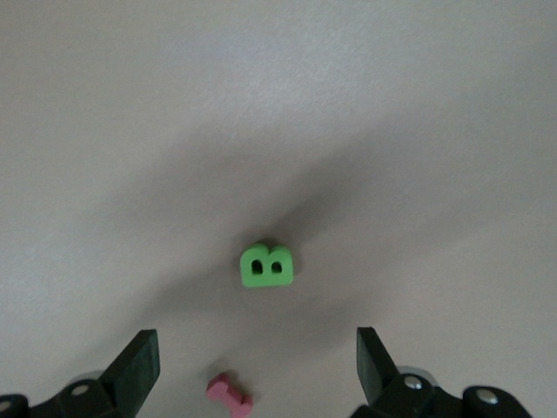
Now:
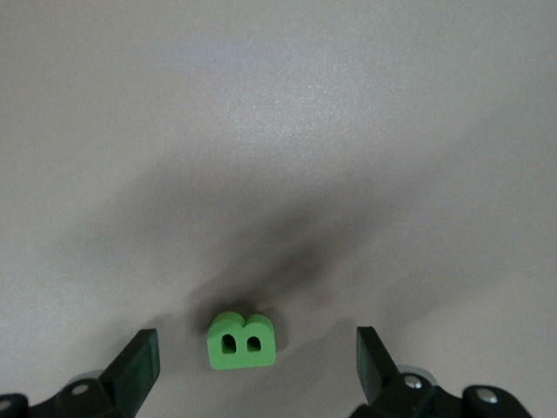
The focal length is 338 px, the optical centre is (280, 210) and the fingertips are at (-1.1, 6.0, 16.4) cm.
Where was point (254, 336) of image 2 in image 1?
[277, 261]
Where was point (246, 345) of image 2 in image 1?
[270, 268]
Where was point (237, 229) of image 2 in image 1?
[260, 183]
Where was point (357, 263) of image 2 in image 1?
[362, 205]
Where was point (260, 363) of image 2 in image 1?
[281, 282]
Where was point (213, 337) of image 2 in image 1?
[245, 262]
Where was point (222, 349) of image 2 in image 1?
[252, 271]
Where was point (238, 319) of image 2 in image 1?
[265, 248]
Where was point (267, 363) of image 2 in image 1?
[287, 282]
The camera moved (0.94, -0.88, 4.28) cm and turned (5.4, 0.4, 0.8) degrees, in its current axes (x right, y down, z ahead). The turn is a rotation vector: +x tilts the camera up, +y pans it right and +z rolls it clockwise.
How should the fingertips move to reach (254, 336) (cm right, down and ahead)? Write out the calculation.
In image 1: (277, 261)
Lens distortion: small
With the camera's turn undone = (277, 261) rotated by (-5.4, -0.4, -0.8) degrees = (276, 294)
Disparity in y = 294 - 336 = -42 px
Pixels from centre = 294 - 210 = 84 px
Depth = (focal length * move down - pixels from centre * move ahead) / disparity = (338 * (-0.88) - 84 * 4.28) / (-42) = (-297.44 - 359.52) / (-42) = -656.96 / (-42) = 15.6 cm
Right of the camera = (x - centre x) * depth / focal length = (254 - 280) * 15.6 / 338 = -1.2 cm
Down from the camera = (y - centre y) * depth / focal length = (336 - 210) * 15.6 / 338 = 5.8 cm
From the fingertips = (right, down, depth) - fingertips = (-1.2, 5.8, 15.6) - (-1.1, 6.0, 16.4) = (-0.1, -0.2, -0.8) cm
Between the fingers? yes
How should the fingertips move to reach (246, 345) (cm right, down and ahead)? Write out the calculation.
In image 1: (270, 268)
Lens distortion: small
With the camera's turn undone = (270, 268) rotated by (-5.4, -0.4, -0.8) degrees = (268, 302)
Disparity in y = 302 - 345 = -43 px
Pixels from centre = 302 - 210 = 92 px
Depth = (focal length * move down - pixels from centre * move ahead) / disparity = (338 * (-0.88) - 92 * 4.28) / (-43) = (-297.44 - 393.76) / (-43) = -691.2 / (-43) = 16.1 cm
Right of the camera = (x - centre x) * depth / focal length = (246 - 280) * 16.1 / 338 = -1.6 cm
Down from the camera = (y - centre y) * depth / focal length = (345 - 210) * 16.1 / 338 = 6.4 cm
From the fingertips = (right, down, depth) - fingertips = (-1.6, 6.4, 16.1) - (-1.1, 6.0, 16.4) = (-0.5, 0.4, -0.3) cm
Between the fingers? yes
